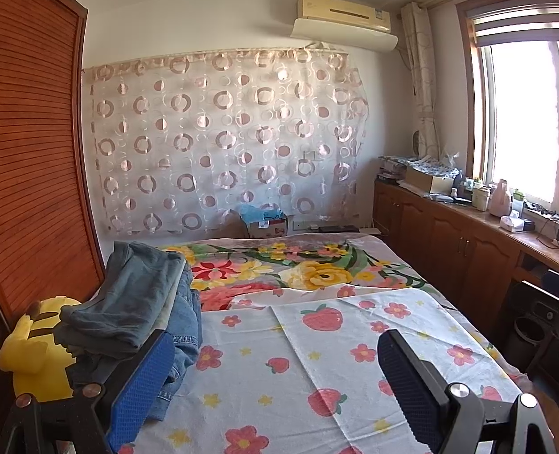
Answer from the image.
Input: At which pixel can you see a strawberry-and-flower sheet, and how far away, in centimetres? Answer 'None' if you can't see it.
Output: (304, 408), 29.7cm
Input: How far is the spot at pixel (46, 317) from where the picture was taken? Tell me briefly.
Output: Estimated at 50.3cm.
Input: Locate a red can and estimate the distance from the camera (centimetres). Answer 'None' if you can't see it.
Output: None
